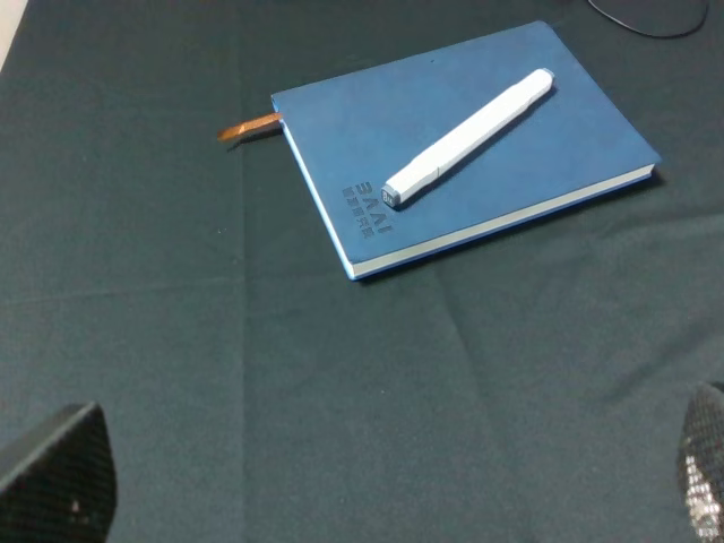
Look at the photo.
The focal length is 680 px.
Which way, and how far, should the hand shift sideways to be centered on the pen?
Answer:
right 61 millimetres
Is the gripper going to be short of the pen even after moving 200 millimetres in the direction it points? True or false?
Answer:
true
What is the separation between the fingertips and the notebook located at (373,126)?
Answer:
345 millimetres
